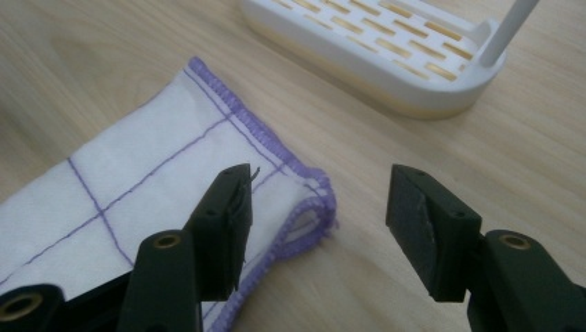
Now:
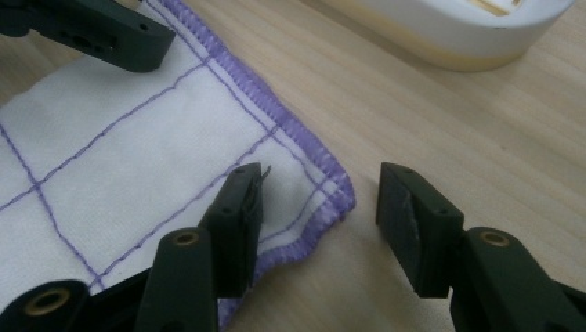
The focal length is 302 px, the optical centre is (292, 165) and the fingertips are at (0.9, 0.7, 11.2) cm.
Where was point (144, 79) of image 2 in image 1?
[181, 131]
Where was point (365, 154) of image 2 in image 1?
[350, 186]
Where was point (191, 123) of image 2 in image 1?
[216, 165]
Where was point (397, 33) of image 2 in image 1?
[373, 92]
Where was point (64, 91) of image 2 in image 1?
[119, 141]
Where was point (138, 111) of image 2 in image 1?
[178, 156]
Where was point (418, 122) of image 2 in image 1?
[390, 160]
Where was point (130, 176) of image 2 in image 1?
[173, 206]
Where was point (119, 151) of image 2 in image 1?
[164, 187]
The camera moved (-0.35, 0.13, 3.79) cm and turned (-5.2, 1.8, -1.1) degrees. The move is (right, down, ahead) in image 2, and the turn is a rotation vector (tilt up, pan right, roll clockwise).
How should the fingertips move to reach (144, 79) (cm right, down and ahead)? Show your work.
In image 1: (181, 131)
Lens distortion: small
With the camera's turn undone = (181, 131) rotated by (5.2, -1.8, 1.1) degrees = (169, 100)
Disparity in x = 169 − 144 = 25 px
Pixels from centre = 169 − 292 = -123 px
Depth = (focal length × move right − pixels from centre × move ahead) ÷ disparity = (302 × (-0.35) − (-123) × 3.79) ÷ 25 = (-105.7 − (-466.17)) ÷ 25 = 360.47 ÷ 25 = 14.4 cm
Right of the camera = (x − centre x) × depth ÷ focal length = (144 − 292) × 14.4 ÷ 302 = -7.1 cm
Down from the camera = (y − centre y) × depth ÷ focal length = (79 − 165) × 14.4 ÷ 302 = -4.1 cm
Offset = (right, down, depth) − fingertips = (-7.1, -4.1, 14.4) − (0.9, 0.7, 11.2) = (-8.0, -4.8, 3.2) cm
Would the fingertips close on that exact spot? no
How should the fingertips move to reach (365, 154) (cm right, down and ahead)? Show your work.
In image 1: (350, 186)
Lens distortion: small
With the camera's turn undone = (350, 186) rotated by (5.2, -1.8, 1.1) degrees = (340, 160)
Disparity in x = 340 − 365 = -25 px
Pixels from centre = 340 − 292 = 48 px
Depth = (focal length × move right − pixels from centre × move ahead) ÷ disparity = (302 × (-0.35) − 48 × 3.79) ÷ (-25) = (-105.7 − 181.92) ÷ (-25) = -287.62 ÷ (-25) = 11.5 cm
Right of the camera = (x − centre x) × depth ÷ focal length = (365 − 292) × 11.5 ÷ 302 = 2.8 cm
Down from the camera = (y − centre y) × depth ÷ focal length = (154 − 165) × 11.5 ÷ 302 = -0.4 cm
Offset = (right, down, depth) − fingertips = (2.8, -0.4, 11.5) − (0.9, 0.7, 11.2) = (1.9, -1.1, 0.3) cm
Would the fingertips close on that exact spot? maybe
